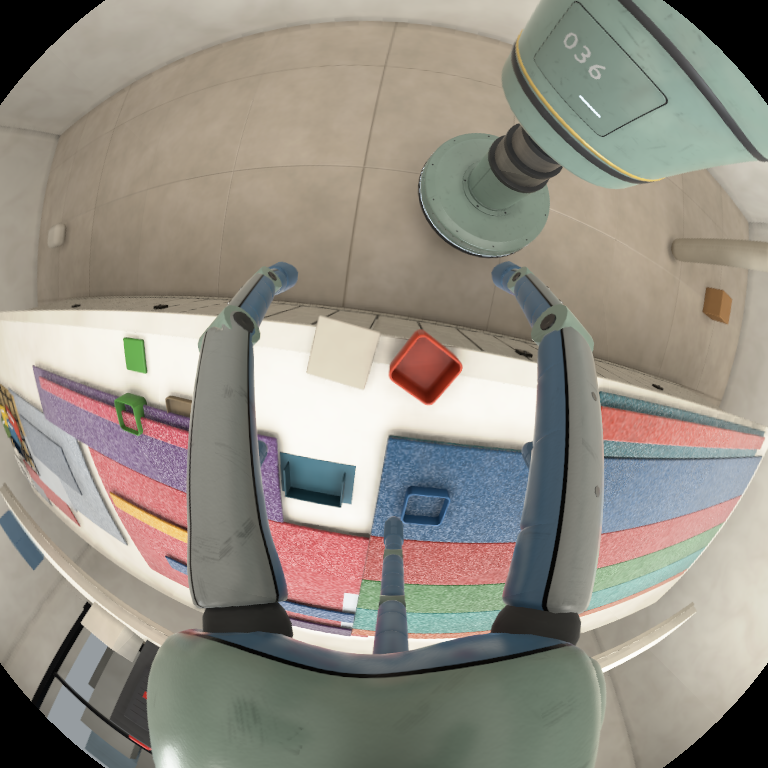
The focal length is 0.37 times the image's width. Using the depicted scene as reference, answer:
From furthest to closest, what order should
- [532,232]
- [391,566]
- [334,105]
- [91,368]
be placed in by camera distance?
[334,105]
[532,232]
[91,368]
[391,566]

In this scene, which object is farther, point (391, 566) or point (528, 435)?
point (528, 435)

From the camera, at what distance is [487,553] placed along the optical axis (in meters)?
0.492

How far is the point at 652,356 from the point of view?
3.619ft

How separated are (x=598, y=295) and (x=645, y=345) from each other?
0.471 meters

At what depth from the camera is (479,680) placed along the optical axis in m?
0.016

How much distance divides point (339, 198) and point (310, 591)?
1.326 meters

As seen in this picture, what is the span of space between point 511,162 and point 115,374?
948 mm

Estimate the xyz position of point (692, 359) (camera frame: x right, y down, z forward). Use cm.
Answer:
(201.8, -16.0, 107.8)

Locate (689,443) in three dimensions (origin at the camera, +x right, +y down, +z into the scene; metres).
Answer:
(0.717, 0.140, 0.383)

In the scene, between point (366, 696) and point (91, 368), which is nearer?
point (366, 696)

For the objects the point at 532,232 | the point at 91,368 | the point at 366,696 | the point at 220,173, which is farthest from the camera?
the point at 220,173

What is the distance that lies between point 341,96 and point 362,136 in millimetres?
262

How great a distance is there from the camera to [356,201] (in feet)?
3.172

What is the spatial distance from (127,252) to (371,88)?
59.29 inches

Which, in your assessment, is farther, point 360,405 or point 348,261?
point 348,261

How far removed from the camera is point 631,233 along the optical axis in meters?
0.897

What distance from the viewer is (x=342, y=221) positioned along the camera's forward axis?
3.274 feet

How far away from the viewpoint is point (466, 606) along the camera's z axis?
0.583 m

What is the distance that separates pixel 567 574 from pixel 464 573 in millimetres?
646

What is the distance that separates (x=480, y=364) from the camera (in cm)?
37.8

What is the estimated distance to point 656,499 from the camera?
1.478 ft

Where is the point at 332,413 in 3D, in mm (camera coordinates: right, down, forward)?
(-76, 43, 415)
